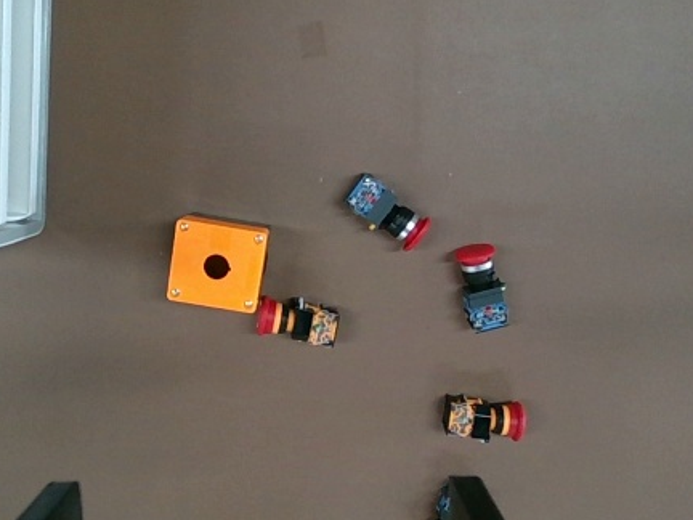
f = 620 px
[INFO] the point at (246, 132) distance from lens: 22.3 inches.
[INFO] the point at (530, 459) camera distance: 25.4 inches.
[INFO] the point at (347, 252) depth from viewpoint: 23.3 inches.
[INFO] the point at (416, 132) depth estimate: 22.7 inches.
